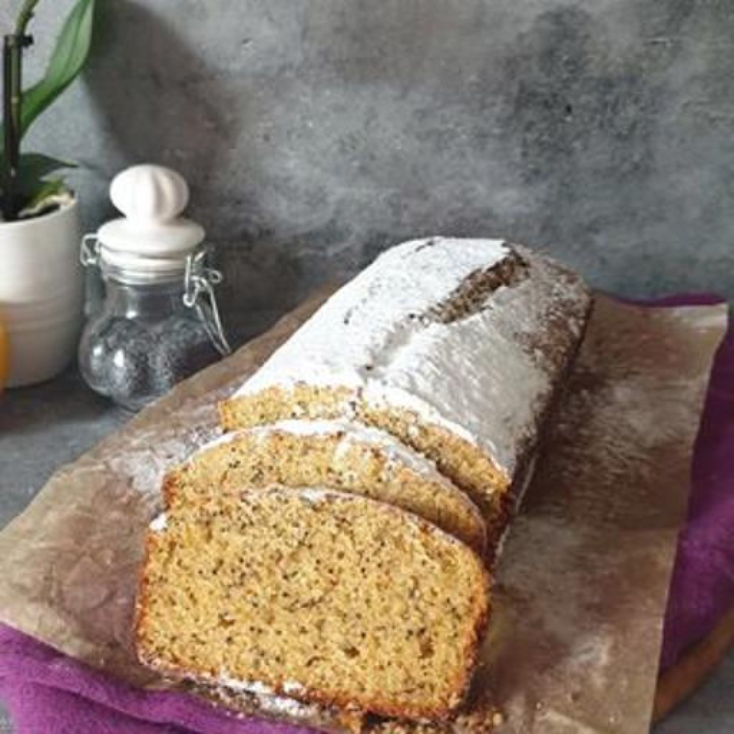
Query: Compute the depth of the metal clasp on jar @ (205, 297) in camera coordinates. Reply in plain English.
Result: Roughly 48.2 inches from the viewpoint.
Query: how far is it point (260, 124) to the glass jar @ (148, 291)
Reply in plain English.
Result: Just about 5.0 inches.
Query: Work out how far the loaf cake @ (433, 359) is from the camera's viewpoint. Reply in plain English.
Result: Close to 39.6 inches.
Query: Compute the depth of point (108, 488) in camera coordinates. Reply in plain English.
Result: It's about 40.8 inches away.
